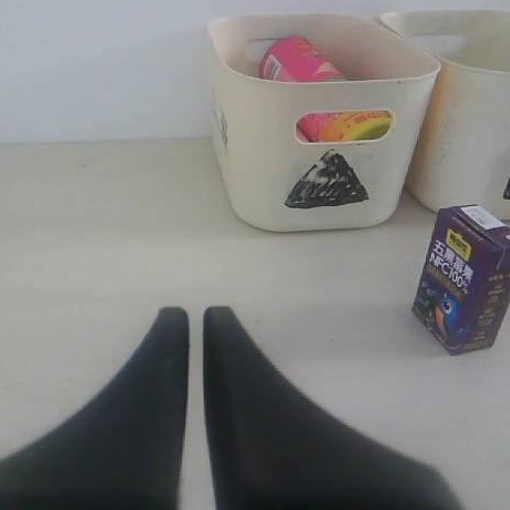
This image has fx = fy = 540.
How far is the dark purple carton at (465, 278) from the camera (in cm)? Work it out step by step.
Actual size ≈ 9.3 cm
Edges: (441, 343), (490, 214)
Size in pixels = √((490 - 441)² + (343 - 214)²) = 138 px
Depth = focal length × actual size / size in pixels = 540 × 9.3 / 138 = 36.4 cm
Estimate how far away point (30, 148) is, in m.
0.676
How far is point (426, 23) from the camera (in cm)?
64.5
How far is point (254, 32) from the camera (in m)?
0.633
